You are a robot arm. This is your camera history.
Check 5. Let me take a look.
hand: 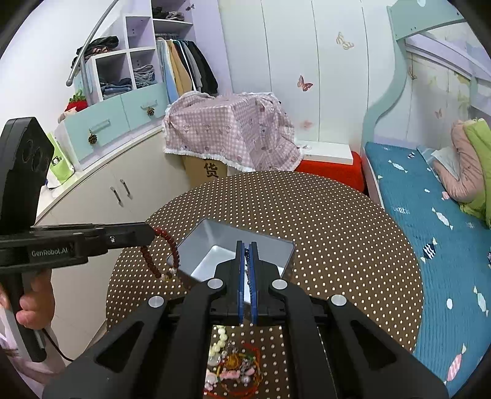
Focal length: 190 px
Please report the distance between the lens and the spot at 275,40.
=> ~41.6 in.
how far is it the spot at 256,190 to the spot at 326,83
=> ~49.8 in.
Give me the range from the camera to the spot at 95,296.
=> ~26.7 in.
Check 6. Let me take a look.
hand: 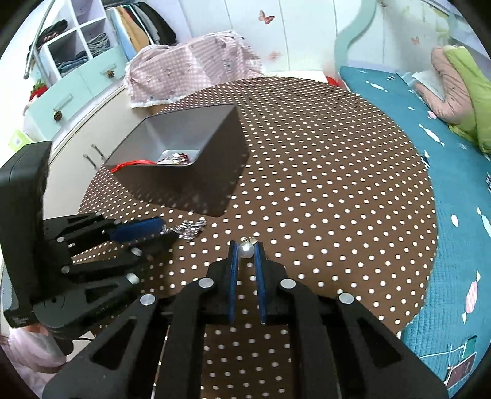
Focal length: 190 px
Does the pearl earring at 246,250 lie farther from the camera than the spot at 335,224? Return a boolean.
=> False
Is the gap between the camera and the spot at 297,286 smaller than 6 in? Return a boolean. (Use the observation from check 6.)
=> True
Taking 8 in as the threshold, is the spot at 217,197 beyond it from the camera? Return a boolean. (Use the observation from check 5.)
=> True
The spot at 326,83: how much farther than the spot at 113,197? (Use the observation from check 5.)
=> ~14.1 in.
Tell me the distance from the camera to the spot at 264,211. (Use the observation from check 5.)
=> ~14.9 in.
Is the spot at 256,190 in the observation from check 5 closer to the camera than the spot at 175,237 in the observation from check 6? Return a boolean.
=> False
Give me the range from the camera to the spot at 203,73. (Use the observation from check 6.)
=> ~29.0 in.
